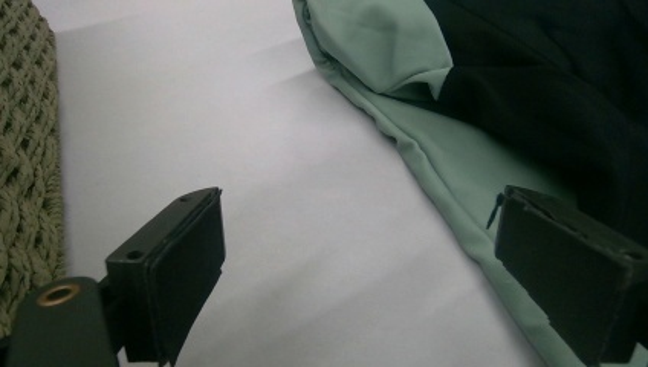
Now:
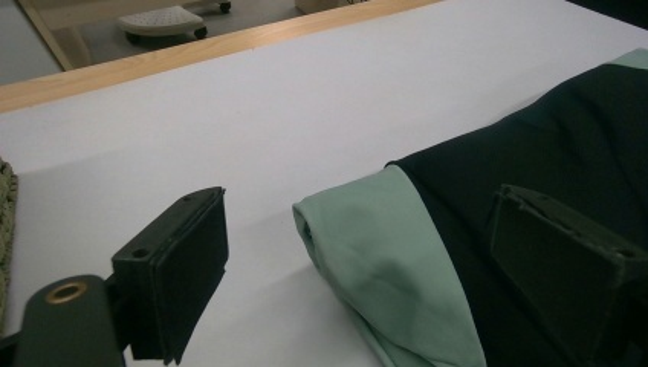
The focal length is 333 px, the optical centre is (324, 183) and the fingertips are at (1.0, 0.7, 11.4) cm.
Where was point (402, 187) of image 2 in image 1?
out of view
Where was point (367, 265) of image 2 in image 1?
[354, 16]
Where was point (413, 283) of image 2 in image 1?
[391, 18]
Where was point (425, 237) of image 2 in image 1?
out of view
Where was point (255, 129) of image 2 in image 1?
out of view
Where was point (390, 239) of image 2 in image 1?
out of view
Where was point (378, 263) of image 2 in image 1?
[363, 12]
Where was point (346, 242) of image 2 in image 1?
[338, 7]
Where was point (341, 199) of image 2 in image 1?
out of view
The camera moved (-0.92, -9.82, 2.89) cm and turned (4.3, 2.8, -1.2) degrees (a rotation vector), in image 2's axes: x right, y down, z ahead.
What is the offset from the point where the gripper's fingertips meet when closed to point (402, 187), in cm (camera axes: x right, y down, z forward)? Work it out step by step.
In image 1: out of view, so can't triangulate
Depth by eye ≈ 15.1 cm
Right of the camera = (x − centre x) × depth ÷ focal length = (402 − 324) × 15.1 ÷ 333 = 3.5 cm
Down from the camera = (y − centre y) × depth ÷ focal length = (187 − 183) × 15.1 ÷ 333 = 0.2 cm
Offset = (right, down, depth) − fingertips = (3.5, 0.2, 15.1) − (1.0, 0.7, 11.4) = (2.5, -0.5, 3.7) cm
If I closed now, would that point be between the fingertips? no
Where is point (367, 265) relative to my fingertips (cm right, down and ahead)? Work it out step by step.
In image 1: (354, 16)
Lens distortion: small
With the camera's turn undone = (354, 16) rotated by (-4.3, -2.8, 1.2) degrees = (340, 47)
Disparity in y = 47 − 265 = -218 px
Pixels from centre = 47 − 183 = -136 px
Depth = (focal length × move down − pixels from centre × move ahead) ÷ disparity = (333 × (-9.82) − (-136) × 2.89) ÷ (-218) = (-3270.06 − (-393.04)) ÷ (-218) = -2877.02 ÷ (-218) = 13.2 cm
Right of the camera = (x − centre x) × depth ÷ focal length = (367 − 324) × 13.2 ÷ 333 = 1.7 cm
Down from the camera = (y − centre y) × depth ÷ focal length = (265 − 183) × 13.2 ÷ 333 = 3.3 cm
Offset = (right, down, depth) − fingertips = (1.7, 3.3, 13.2) − (1.0, 0.7, 11.4) = (0.7, 2.6, 1.8) cm
If I closed now, would that point be between the fingertips? no
